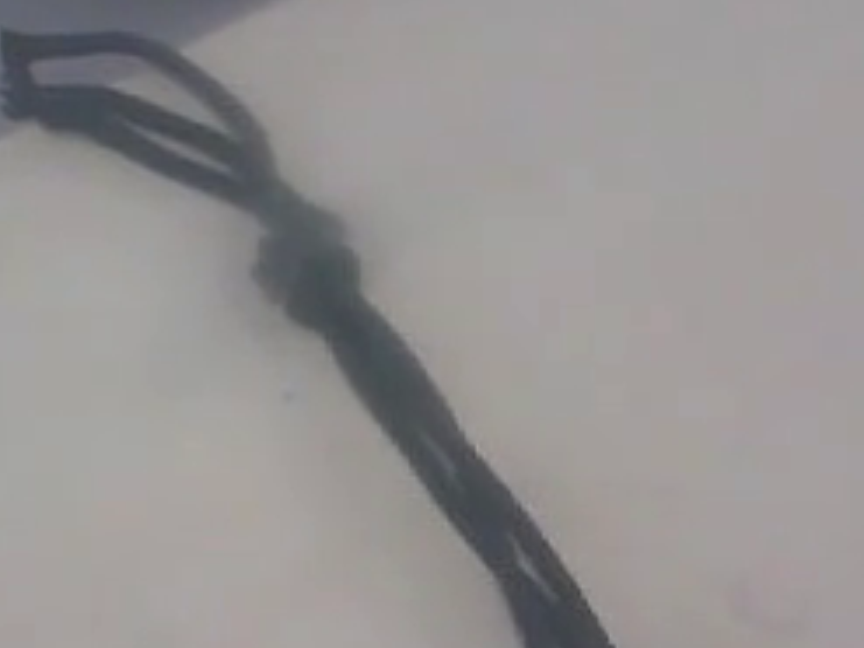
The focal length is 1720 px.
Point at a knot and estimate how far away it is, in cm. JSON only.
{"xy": [309, 267], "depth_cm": 52.4}
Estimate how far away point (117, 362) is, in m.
0.53
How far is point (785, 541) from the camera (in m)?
0.44
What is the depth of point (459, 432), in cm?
48.1
